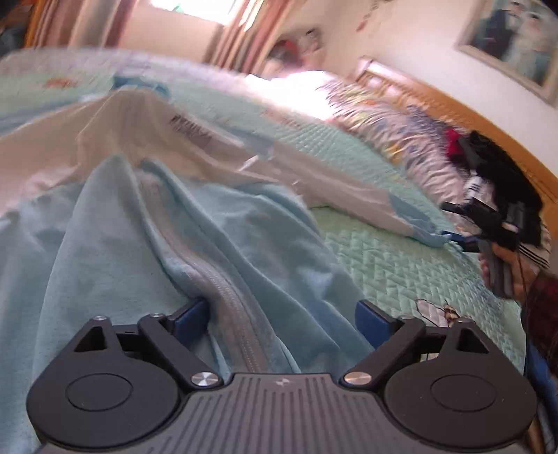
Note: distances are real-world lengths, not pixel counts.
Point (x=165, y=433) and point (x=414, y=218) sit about 509 mm from each other.
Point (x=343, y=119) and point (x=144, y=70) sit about 830 mm from each other.
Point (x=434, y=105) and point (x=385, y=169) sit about 936 mm from each other.
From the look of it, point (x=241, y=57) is 1863 mm from the camera.
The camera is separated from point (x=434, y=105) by 1191 mm.
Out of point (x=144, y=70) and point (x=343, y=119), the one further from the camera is point (x=343, y=119).
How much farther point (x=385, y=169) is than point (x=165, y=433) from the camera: 690 mm.
